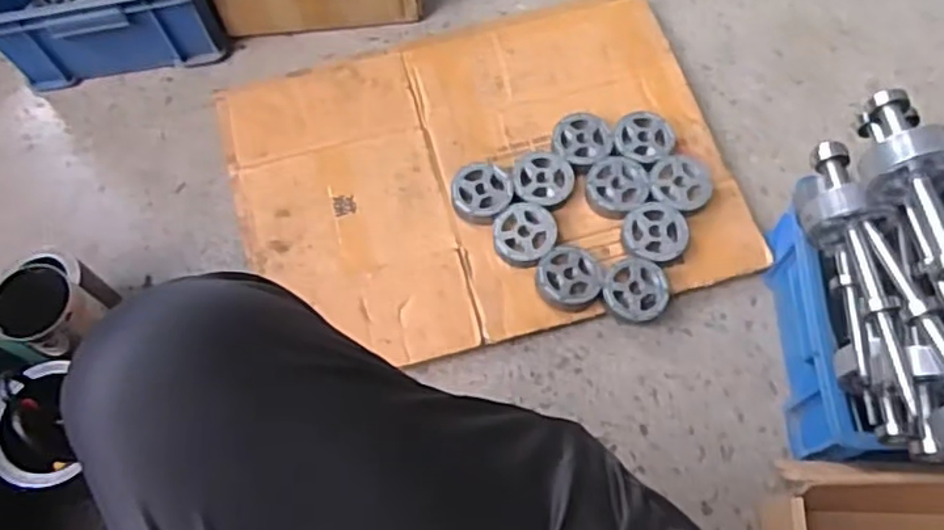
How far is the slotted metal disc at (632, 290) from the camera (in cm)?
89.4
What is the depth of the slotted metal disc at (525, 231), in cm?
92.9
